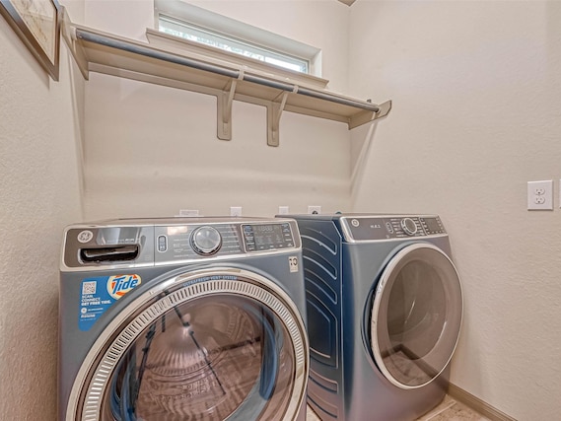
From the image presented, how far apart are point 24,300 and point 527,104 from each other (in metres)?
1.84

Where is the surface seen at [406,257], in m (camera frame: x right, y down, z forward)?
(0.52, 0.19, 1.05)

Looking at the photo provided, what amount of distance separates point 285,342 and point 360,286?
1.14 ft

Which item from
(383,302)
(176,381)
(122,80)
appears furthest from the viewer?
(122,80)

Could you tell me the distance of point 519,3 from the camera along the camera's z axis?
1087mm

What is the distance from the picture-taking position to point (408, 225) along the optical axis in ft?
3.74

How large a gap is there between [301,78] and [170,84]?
2.93 ft

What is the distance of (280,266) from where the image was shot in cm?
82

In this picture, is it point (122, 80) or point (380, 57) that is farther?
point (380, 57)

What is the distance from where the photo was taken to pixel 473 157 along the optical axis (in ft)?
4.07

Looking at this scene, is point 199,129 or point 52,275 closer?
point 52,275

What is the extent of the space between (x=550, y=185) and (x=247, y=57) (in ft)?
5.39

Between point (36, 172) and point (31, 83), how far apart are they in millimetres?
239

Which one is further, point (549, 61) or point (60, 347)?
point (549, 61)

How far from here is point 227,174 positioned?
159 centimetres

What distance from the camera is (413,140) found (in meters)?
1.52

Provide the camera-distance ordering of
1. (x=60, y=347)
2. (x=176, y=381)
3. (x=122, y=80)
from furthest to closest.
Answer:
(x=122, y=80), (x=176, y=381), (x=60, y=347)

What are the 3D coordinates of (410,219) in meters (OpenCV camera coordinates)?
(0.59, 0.04, 1.17)

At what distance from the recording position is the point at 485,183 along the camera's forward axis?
1.20 meters

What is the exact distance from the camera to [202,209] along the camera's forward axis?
1.52 m

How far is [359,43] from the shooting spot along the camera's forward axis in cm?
193

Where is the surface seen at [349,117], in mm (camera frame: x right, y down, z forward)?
(536, -722, 1997)

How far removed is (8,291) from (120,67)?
1234 millimetres
